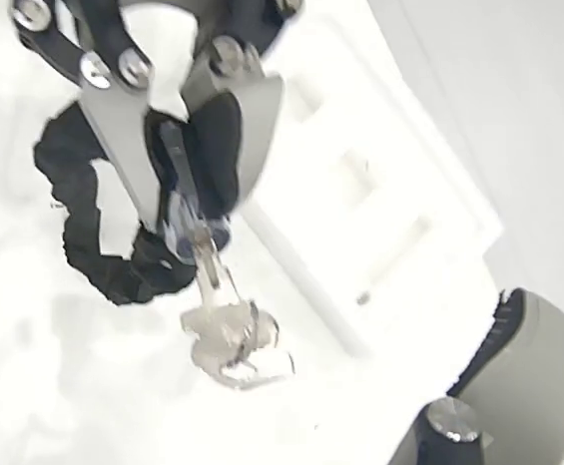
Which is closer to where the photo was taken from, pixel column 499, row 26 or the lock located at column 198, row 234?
The lock located at column 198, row 234
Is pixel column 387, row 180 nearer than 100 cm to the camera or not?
Yes
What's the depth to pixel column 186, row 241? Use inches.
6.2 in
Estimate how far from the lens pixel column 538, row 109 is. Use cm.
150.5 cm
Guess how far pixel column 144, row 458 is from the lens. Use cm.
39.2 cm
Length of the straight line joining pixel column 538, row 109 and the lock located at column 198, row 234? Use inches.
62.7 in
